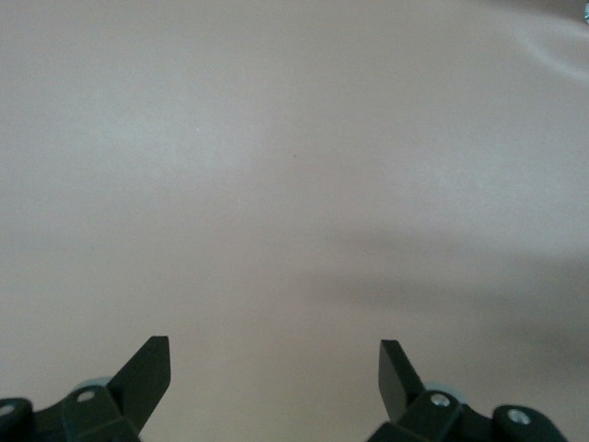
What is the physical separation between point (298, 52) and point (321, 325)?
469mm

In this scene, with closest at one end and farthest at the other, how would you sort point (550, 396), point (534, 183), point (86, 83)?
1. point (86, 83)
2. point (534, 183)
3. point (550, 396)

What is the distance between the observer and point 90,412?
0.097 meters

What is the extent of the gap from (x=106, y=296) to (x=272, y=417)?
14.56 inches

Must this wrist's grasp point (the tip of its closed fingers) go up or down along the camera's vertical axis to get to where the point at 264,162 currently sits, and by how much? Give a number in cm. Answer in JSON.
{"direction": "up", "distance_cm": 16.8}

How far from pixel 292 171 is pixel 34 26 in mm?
472

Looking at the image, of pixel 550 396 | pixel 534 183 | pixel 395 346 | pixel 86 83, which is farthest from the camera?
pixel 550 396

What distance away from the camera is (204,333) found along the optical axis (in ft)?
2.072

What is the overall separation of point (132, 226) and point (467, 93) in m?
0.618

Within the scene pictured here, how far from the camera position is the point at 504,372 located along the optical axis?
0.660 meters

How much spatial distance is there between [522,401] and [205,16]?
890 mm

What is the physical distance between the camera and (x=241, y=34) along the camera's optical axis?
58.1 cm

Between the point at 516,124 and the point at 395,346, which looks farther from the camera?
the point at 516,124

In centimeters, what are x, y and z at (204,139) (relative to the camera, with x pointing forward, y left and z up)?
(59.7, 15.5, 14.3)

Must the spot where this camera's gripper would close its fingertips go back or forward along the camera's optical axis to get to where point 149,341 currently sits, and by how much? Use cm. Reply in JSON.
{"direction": "back", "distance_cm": 2.3}

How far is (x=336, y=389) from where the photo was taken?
25.65 inches

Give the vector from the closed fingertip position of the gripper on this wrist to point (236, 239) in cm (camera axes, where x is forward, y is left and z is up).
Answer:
(45.2, 9.5, 3.7)

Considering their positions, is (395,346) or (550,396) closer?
(395,346)

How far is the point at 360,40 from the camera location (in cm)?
58.9

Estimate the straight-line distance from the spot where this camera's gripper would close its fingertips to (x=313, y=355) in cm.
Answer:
51.1

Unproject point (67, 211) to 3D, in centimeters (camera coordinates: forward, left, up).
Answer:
(60.0, 39.0, 2.3)

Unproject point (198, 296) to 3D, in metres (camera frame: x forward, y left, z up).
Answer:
(0.624, 0.174, -0.126)

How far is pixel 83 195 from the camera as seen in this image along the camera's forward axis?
599 mm

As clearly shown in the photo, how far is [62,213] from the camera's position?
600 millimetres

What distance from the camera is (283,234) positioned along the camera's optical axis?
618 mm

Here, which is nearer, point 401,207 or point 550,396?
point 401,207

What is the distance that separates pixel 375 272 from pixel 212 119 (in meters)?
0.383
